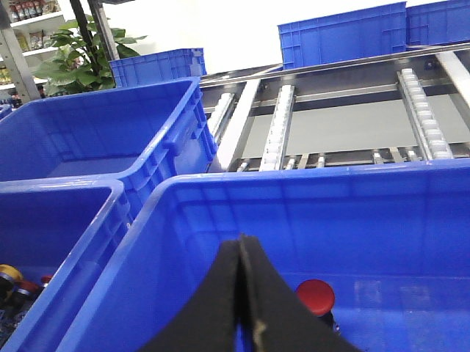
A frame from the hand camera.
fingertip-to-red button near x=316, y=293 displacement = right by 7.8 centimeters, then down by 17.2 centimeters, then forward by 19.6 centimeters
